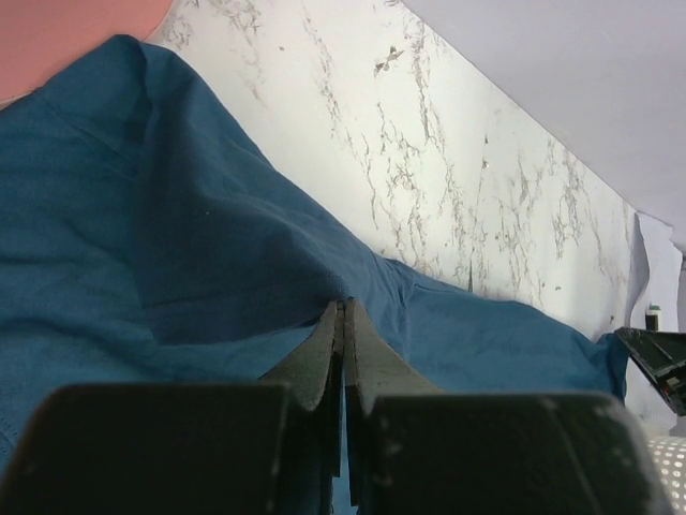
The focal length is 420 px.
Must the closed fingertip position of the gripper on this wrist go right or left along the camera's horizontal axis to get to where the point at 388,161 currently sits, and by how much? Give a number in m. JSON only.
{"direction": "right", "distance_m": 0.032}

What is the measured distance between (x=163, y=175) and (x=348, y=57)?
0.564 ft

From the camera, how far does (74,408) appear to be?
33 mm

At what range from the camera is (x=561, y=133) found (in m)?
0.470

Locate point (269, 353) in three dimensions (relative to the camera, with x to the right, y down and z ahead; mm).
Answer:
(-47, 56, 250)

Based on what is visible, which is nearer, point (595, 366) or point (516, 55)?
point (516, 55)

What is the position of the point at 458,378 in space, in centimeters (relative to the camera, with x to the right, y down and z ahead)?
(9.0, 9.8, 34.5)

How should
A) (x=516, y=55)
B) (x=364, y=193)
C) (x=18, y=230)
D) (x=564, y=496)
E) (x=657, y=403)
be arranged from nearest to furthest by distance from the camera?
(x=564, y=496)
(x=18, y=230)
(x=364, y=193)
(x=516, y=55)
(x=657, y=403)

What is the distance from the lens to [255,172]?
23.0cm

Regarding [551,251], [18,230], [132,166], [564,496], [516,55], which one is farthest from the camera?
[551,251]

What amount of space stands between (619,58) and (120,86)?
1.267ft

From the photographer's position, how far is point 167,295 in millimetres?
204

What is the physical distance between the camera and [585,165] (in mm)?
522

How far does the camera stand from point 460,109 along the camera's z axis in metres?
0.379

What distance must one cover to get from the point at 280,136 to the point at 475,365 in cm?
24.6

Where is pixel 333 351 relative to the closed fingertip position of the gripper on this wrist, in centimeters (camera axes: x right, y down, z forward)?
(-0.2, 0.3, -5.1)

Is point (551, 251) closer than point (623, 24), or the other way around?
point (623, 24)

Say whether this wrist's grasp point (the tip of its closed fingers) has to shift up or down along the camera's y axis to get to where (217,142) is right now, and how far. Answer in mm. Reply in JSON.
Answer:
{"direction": "up", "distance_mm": 81}

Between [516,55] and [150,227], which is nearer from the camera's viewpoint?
[150,227]

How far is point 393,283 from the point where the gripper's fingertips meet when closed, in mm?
159

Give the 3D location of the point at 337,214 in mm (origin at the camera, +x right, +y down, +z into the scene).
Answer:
(-8, -31, 291)

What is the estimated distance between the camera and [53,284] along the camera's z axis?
7.51 inches

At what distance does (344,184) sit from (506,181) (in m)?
0.201

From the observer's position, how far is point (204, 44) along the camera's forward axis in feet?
0.795

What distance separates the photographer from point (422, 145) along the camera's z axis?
0.347 metres

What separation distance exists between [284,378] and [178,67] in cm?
19.4

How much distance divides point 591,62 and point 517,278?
20.3 cm
